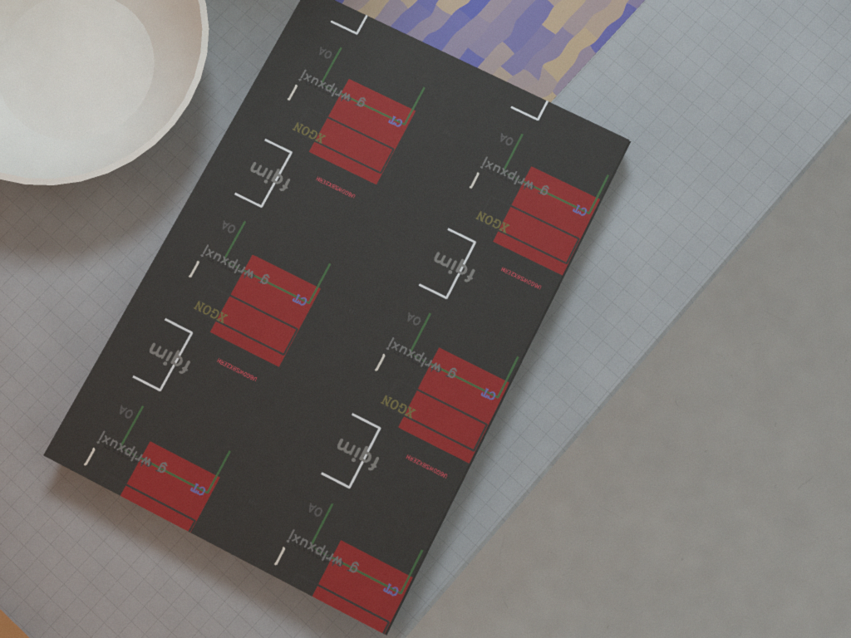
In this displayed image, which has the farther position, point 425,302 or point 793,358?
point 793,358

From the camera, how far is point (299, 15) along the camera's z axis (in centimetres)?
53.4

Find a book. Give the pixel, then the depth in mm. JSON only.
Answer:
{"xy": [341, 308], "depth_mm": 508}

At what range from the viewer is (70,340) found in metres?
0.52

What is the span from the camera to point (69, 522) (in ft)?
1.67

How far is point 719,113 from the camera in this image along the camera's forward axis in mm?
544

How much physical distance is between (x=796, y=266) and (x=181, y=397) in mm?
1131

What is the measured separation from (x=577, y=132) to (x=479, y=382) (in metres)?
0.13

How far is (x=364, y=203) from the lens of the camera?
20.35 inches

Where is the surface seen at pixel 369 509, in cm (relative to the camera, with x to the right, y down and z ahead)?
(-2.4, 8.3, 49.2)

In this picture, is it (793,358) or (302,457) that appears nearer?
(302,457)

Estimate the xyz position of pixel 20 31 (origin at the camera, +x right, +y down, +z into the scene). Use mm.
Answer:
(-197, -139, 547)

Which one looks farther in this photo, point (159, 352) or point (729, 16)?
point (729, 16)

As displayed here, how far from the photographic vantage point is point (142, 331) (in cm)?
50.6

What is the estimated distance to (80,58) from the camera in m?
0.55

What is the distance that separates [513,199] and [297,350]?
120 millimetres

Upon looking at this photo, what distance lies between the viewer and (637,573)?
1.39m

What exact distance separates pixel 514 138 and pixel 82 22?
0.22 metres
